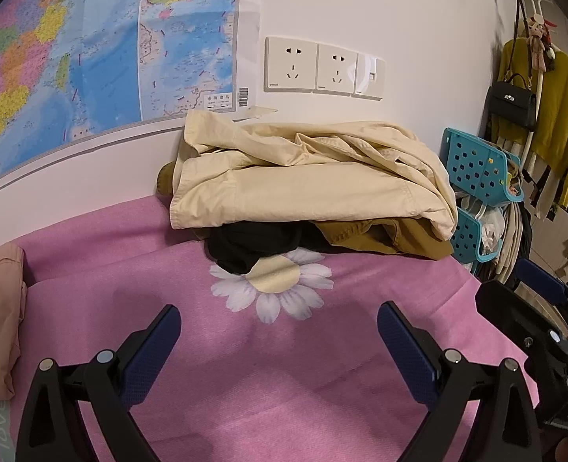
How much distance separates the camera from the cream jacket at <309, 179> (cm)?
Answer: The cream jacket at <309, 179> sits about 25.9 centimetres away.
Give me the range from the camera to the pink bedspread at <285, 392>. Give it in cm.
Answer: About 17.3 centimetres from the camera.
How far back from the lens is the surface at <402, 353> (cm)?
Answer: That's 7.9 centimetres.
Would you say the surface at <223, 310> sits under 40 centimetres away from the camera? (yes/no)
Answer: yes
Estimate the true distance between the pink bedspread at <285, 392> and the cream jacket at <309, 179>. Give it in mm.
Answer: Around 211 millimetres.
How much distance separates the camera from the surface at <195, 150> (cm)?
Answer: About 27.3 centimetres.
